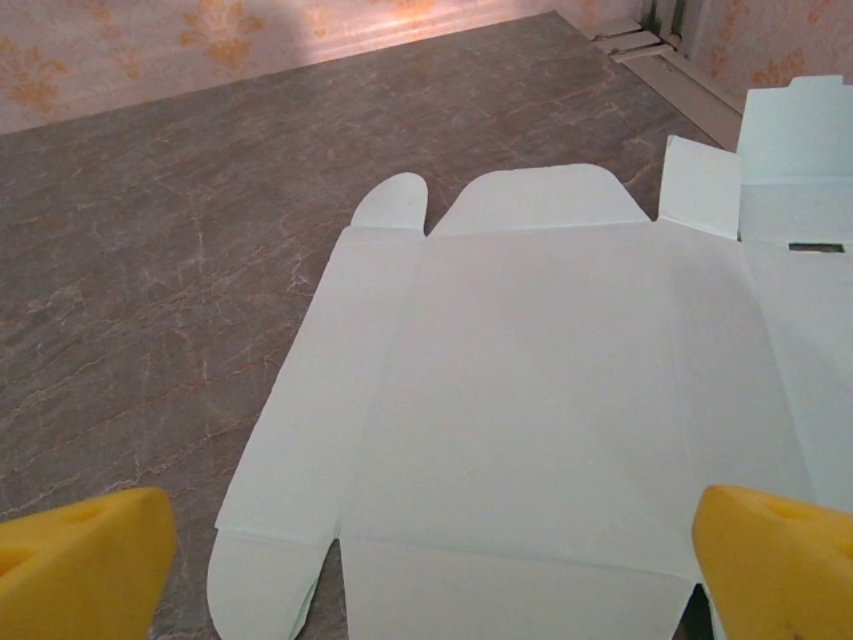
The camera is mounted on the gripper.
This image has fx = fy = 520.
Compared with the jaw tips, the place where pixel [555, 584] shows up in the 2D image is lower.
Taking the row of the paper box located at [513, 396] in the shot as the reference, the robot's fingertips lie below it.
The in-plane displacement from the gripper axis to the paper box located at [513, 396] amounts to 2.9cm right and 3.5cm down.
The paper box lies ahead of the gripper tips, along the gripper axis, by 8.6cm.
